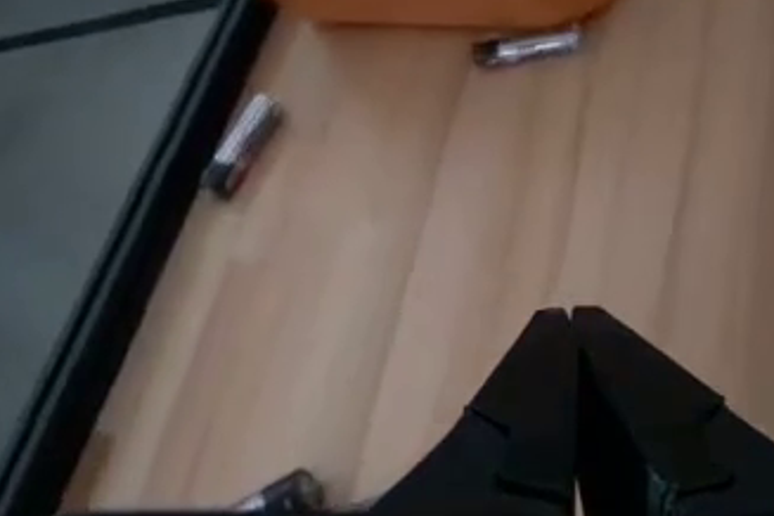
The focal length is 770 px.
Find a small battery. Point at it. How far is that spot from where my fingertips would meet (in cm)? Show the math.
Where the fingertips would meet: pixel (559, 346), depth ~ 11.0 cm
Small battery: pixel (259, 119), depth ~ 33.9 cm
Ahead = object depth - fingertip depth = 33.9 - 11.0 = 22.9 cm
Right of the fingertips ~ -11.1 cm
Down from the fingertips ~ -6.0 cm
Distance = sqrt(ahead**2 + right**2 + down**2) = sqrt(22.9**2 + (-11.1)**2 + (-6.0)**2) = 26.1 cm
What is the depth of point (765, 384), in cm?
19.8
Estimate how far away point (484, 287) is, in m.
0.252
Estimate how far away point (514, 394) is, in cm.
7.8
